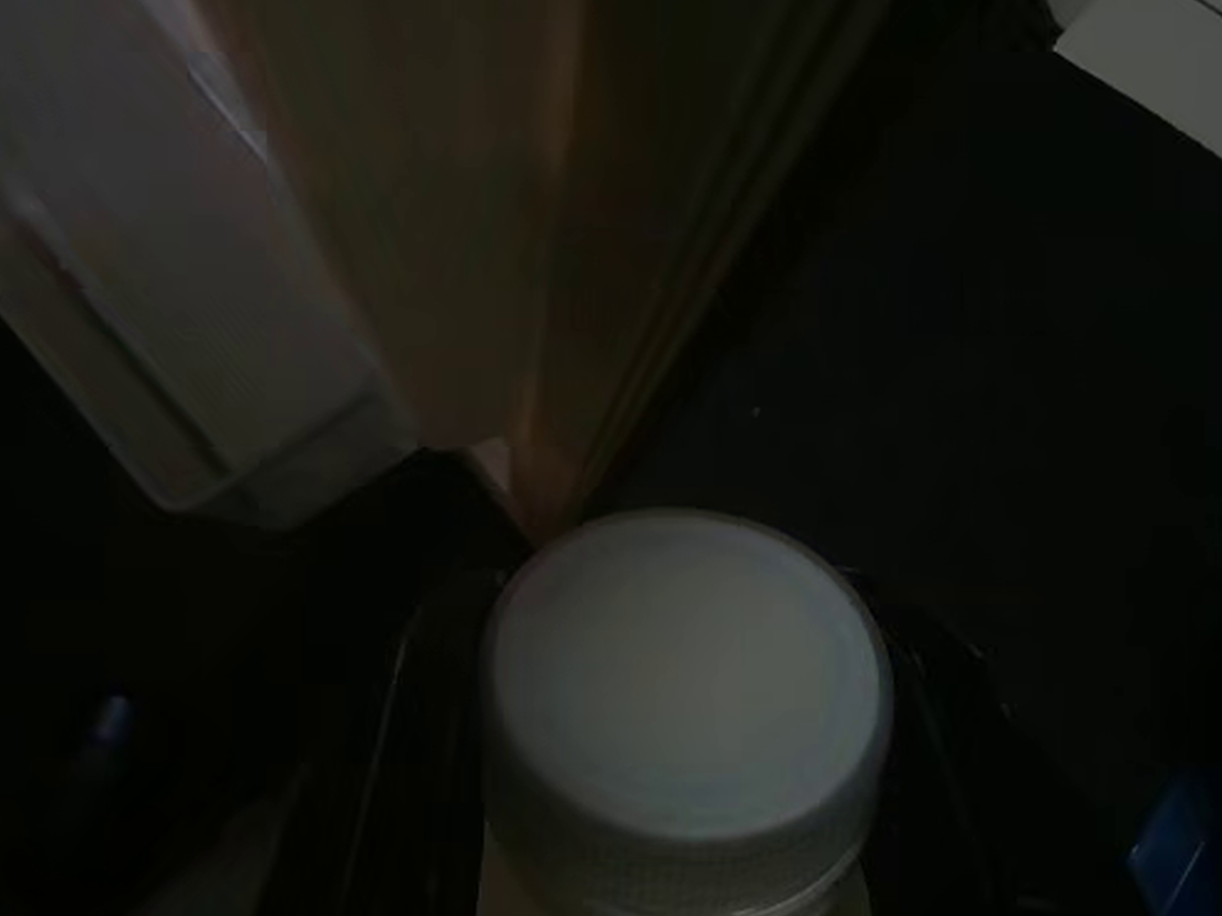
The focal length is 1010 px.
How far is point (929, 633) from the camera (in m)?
0.085
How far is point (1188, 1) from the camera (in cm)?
78.4
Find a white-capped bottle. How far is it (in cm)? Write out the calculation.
Pixel: (687, 709)
Edges: (487, 739), (889, 739)
Size in the image = 889 - 487 = 402 px
Real size ≈ 3.1 cm
Depth = focal length * real size / size in the image = 1010 * 3.1 / 402 = 7.8 cm
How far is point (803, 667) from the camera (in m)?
0.079
